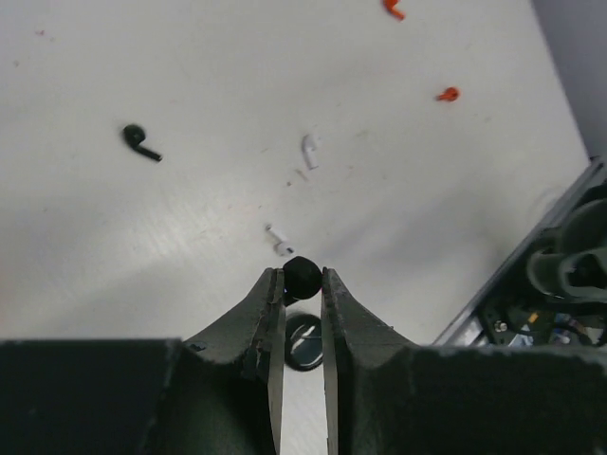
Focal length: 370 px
Depth estimate for pixel (86, 272), please.
Answer: 0.256 metres
Next: pixel (317, 217) or pixel (60, 26), which is closer to the camera?
Answer: pixel (60, 26)
What is the distance between pixel (222, 145) and pixel (434, 126), measured point to point?
Answer: 0.256 metres
In this photo, does pixel (222, 145) lie less than 0.6 metres from the point the shot was taken from? Yes or no?
Answer: yes
Which object lies further away from the lens, pixel (434, 126) or pixel (277, 321)?
Answer: pixel (434, 126)
